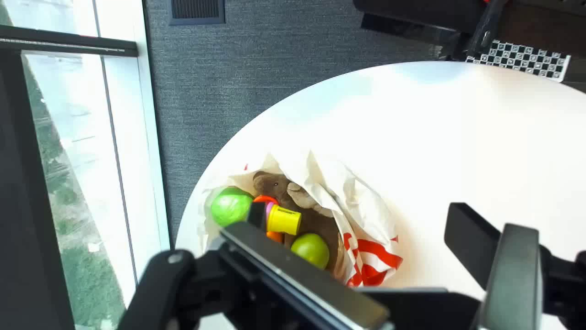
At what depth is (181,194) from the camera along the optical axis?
157.9 cm

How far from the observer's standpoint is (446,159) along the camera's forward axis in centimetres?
55.7

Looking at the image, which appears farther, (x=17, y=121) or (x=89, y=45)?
(x=89, y=45)

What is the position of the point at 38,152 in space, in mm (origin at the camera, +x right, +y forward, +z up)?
(-740, 971, 42)

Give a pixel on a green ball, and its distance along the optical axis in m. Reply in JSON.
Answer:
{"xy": [231, 206], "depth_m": 0.584}

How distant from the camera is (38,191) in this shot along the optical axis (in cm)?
97.4

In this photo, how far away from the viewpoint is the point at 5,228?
91.1 centimetres

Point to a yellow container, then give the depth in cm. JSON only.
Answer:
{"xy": [284, 221], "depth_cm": 54.3}

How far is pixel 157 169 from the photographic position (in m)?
1.533

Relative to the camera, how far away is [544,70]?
110.6 cm

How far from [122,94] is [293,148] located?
1.196 m

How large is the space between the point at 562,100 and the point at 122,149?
1581mm

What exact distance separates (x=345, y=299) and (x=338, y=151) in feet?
1.708

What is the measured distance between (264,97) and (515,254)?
1.302 metres

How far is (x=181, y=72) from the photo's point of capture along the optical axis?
1.401m

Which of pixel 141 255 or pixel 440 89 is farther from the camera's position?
pixel 141 255

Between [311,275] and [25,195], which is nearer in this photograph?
[311,275]

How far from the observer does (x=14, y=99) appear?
0.901m

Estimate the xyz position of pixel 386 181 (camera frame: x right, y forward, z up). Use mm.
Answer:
(161, 588, -26)
